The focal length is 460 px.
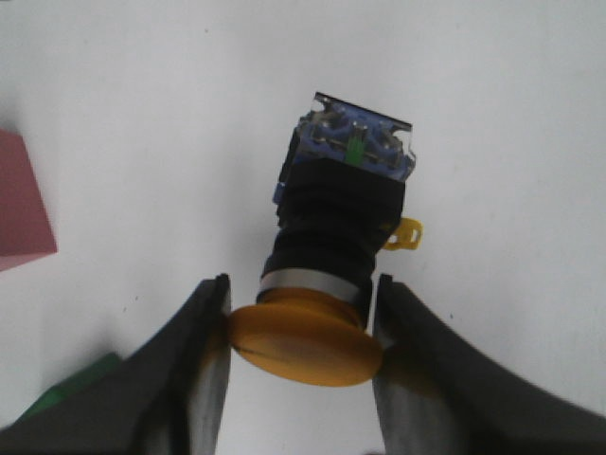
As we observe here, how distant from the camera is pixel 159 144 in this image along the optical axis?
8.62 inches

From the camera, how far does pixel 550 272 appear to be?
204 mm

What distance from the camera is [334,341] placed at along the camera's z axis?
98mm

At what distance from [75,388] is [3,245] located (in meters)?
0.065

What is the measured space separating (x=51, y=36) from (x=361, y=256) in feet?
0.653

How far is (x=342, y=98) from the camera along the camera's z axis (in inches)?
8.47

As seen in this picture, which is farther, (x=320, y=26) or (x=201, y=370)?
(x=320, y=26)

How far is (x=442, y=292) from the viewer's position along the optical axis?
206mm

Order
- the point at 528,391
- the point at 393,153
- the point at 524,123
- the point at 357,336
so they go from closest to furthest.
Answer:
the point at 528,391, the point at 357,336, the point at 393,153, the point at 524,123

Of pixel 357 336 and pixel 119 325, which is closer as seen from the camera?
pixel 357 336

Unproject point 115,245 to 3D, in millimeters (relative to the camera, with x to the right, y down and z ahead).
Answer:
(-88, 18, 216)

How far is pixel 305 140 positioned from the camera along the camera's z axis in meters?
0.128

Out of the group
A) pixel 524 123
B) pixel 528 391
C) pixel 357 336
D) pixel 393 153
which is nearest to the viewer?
pixel 528 391

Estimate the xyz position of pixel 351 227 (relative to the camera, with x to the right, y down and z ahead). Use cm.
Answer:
(1.2, 0.5, 11.7)

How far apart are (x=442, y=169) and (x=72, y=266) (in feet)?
0.576

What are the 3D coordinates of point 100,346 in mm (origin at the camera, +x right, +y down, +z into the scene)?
(-93, 64, 214)

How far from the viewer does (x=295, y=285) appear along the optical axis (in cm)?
10.7

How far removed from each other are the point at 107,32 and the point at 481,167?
0.612ft

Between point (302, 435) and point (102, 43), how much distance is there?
0.204 m

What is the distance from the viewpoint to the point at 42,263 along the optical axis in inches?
8.57

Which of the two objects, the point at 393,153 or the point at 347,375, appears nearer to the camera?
the point at 347,375

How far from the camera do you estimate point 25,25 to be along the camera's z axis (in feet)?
0.747

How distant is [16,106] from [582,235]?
0.267 meters
